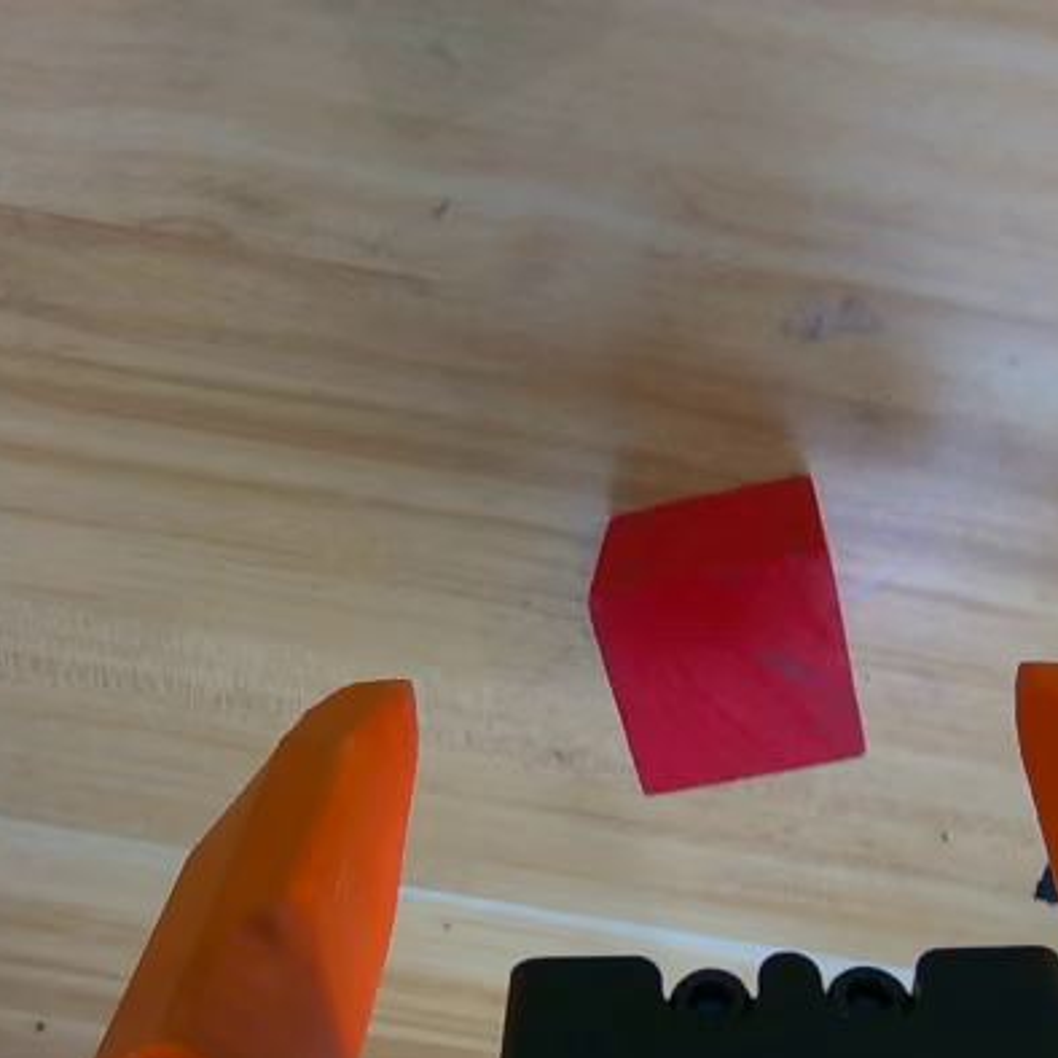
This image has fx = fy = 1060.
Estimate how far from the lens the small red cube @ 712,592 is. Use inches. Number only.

6.6

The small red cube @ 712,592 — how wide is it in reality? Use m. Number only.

0.039

